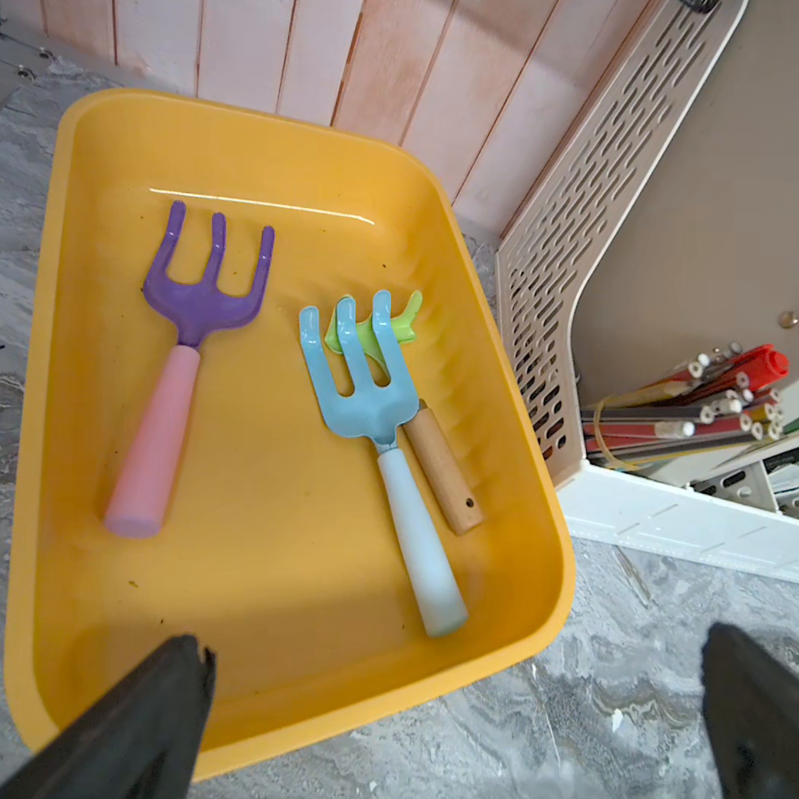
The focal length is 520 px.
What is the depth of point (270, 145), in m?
0.37
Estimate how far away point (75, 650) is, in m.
0.22
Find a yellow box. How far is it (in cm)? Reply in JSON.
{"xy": [270, 565], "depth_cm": 28.0}
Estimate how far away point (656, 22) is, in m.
0.34
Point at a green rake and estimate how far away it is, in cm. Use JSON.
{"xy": [412, 309], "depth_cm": 38.4}
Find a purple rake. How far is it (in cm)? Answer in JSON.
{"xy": [200, 294], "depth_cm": 33.3}
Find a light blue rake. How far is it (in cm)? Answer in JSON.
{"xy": [366, 405], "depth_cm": 33.8}
